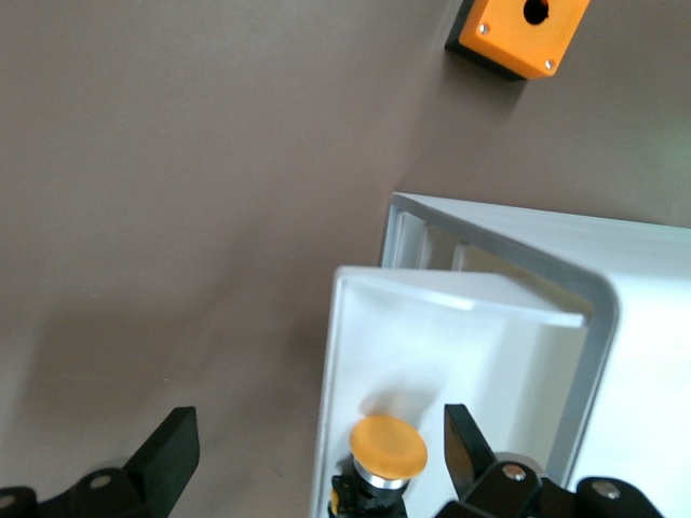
[request] For point 366,242 and point 302,81, whose distance to the camera is larger?
[reply] point 366,242
[request] Say the depth of the orange cap at 389,447. No need to be exact.
[reply] 20 centimetres
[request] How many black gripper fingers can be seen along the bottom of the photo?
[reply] Two black gripper fingers can be seen.
[request] Need depth of point 241,419 from the camera. No need to be exact.
[reply] 45 centimetres
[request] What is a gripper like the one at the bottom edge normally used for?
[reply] It is normally used for grasping and moving objects.
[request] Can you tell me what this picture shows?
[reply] Black gripper fingers reach in over a brownish-grey surface, near a white box-like object with an open door or drawer, a round orange knob with a silver collar, and an orange and black box at the top.
[request] Tell me the distance between point 333,157 and the orange cap at 389,447. No need to be exact.
[reply] 27 centimetres
